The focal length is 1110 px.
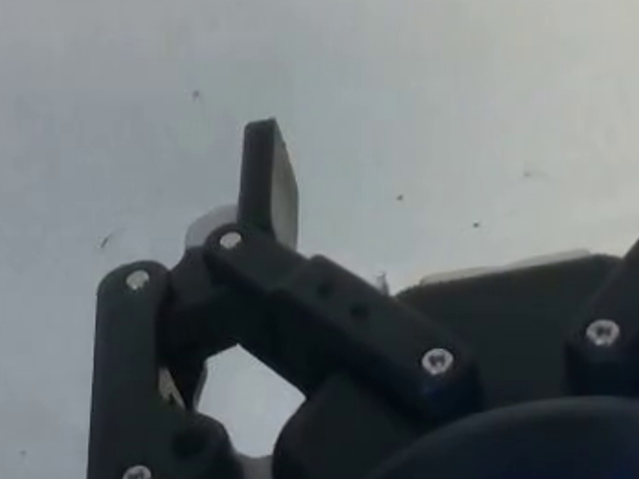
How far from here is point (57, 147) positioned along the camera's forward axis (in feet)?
1.872

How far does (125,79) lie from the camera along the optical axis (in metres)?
0.540

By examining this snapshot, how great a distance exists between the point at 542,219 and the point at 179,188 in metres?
0.194

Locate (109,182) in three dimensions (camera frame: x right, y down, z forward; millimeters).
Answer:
(-110, -30, 586)

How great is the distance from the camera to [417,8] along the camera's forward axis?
1.666 feet

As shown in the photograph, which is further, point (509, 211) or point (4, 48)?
point (509, 211)

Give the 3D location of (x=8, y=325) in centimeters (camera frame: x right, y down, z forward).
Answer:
(-18.5, 5.1, 66.7)

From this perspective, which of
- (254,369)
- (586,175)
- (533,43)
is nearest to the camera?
(533,43)

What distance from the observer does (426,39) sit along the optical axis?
519 millimetres

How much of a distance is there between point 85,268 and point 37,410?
14.2 centimetres

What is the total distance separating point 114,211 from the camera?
1.971ft

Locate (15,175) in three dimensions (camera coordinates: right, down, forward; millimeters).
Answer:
(-158, -33, 584)

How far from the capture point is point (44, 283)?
64.1 centimetres

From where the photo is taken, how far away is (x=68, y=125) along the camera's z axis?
561mm

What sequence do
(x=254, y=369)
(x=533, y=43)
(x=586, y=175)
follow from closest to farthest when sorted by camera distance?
(x=533, y=43) → (x=586, y=175) → (x=254, y=369)

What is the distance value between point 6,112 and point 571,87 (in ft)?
0.907

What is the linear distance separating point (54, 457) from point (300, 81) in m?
0.363

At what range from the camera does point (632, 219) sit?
595 mm

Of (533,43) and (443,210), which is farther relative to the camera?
(443,210)

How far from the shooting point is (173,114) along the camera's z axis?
0.554 m

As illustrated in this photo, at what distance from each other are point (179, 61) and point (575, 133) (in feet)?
0.649

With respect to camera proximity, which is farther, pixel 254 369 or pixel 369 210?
pixel 254 369

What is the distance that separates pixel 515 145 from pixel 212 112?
15.3cm
